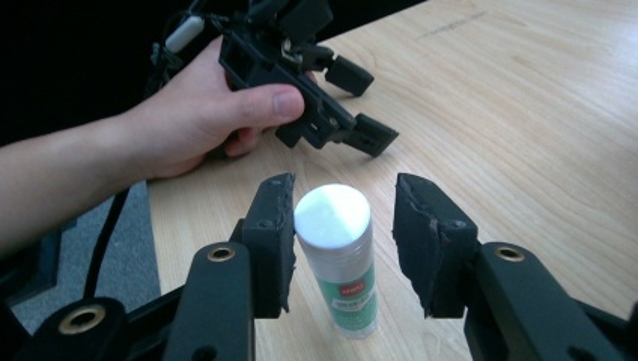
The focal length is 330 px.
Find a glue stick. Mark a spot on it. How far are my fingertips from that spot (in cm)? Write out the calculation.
Where the fingertips would meet: at (344, 199), depth ≈ 11.2 cm
Glue stick: at (333, 220), depth ≈ 10.6 cm
Forward = object depth - fingertip depth = 10.6 - 11.2 = -0.6 cm
Right of the fingertips ≈ -0.4 cm
Down from the fingertips ≈ 0.6 cm
Total distance = √(forward² + right² + down²) = √((-0.6)² + (-0.4)² + 0.6²) = 0.9 cm
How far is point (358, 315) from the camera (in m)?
0.144
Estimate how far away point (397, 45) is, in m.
0.353
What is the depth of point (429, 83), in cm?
30.0
